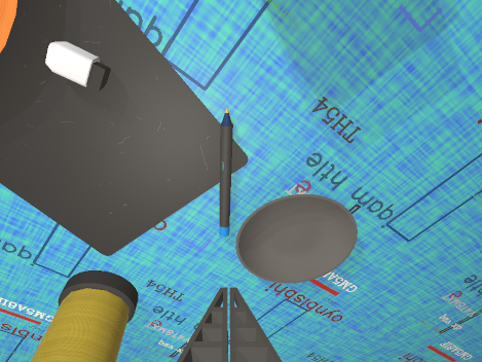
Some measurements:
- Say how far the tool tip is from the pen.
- 15.2cm
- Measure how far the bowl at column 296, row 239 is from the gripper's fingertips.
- 21.4cm
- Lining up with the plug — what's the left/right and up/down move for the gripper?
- left by 10.8cm, up by 6.2cm
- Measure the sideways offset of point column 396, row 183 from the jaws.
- right by 16.8cm
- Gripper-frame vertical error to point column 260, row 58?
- up by 6.3cm
